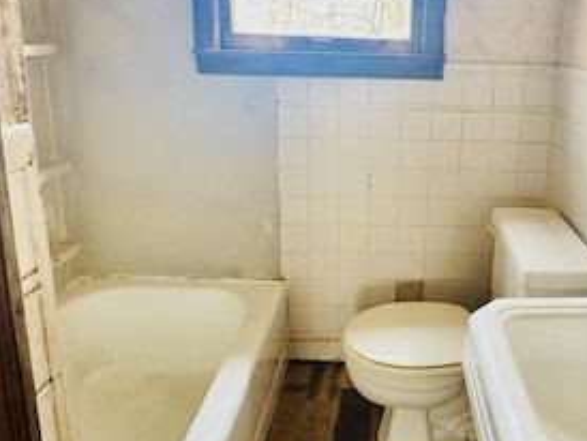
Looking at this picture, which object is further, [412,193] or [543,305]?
[412,193]

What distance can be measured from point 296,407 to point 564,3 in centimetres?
166

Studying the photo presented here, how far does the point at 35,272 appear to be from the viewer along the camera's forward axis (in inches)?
26.9

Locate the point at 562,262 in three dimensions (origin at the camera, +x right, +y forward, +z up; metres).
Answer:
(0.71, 1.30, -0.11)

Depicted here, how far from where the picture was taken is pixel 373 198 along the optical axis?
1901 mm

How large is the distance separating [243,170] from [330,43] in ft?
1.81

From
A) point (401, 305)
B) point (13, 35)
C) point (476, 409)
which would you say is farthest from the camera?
point (401, 305)

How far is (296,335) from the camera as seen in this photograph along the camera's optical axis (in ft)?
7.09

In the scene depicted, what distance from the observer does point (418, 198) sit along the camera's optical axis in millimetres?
1867

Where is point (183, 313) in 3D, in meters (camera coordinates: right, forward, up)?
(-0.36, 2.10, -0.31)

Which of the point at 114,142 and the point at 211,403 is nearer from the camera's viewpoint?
the point at 211,403

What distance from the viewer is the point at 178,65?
1.90m

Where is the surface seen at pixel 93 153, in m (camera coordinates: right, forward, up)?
(-0.67, 2.07, 0.26)

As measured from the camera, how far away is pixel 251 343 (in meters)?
1.75

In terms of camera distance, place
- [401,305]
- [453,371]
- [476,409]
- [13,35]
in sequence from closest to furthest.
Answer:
[13,35] < [476,409] < [453,371] < [401,305]

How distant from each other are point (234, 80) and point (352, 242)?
711mm

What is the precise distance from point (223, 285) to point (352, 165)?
2.14ft

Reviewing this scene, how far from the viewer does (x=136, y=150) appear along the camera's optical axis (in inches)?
80.3

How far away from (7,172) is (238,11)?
4.55 feet

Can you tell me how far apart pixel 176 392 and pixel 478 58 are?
5.02 ft

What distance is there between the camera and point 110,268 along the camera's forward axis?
7.30 ft

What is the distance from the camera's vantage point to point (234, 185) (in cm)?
202

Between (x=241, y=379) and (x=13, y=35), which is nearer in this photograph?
(x=13, y=35)
